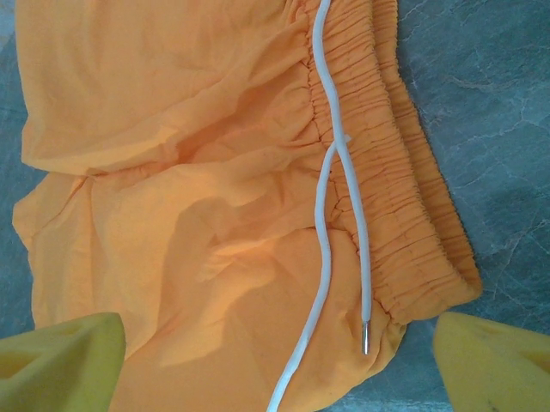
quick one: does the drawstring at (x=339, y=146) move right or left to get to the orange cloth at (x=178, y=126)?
Left.

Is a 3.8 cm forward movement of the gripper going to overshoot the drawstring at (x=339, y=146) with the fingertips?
No.

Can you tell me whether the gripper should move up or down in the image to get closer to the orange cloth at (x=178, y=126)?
Up.

